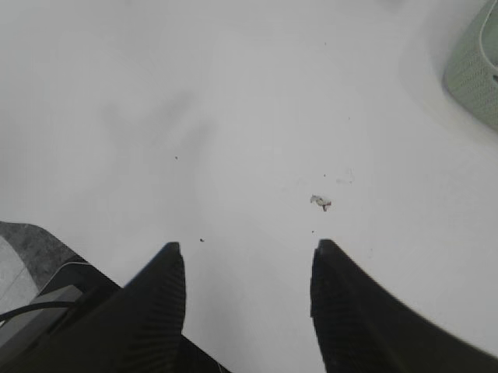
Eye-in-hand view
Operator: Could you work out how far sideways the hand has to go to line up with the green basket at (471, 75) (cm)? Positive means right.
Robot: 24.5
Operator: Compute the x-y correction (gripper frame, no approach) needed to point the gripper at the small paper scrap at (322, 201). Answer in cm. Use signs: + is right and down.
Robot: 9.2, 13.9
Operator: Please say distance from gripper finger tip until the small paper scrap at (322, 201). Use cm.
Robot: 32.7
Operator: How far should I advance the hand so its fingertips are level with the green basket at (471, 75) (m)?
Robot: 0.310
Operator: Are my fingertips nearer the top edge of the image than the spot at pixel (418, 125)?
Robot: no
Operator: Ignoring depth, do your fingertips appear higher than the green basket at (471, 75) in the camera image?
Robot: no
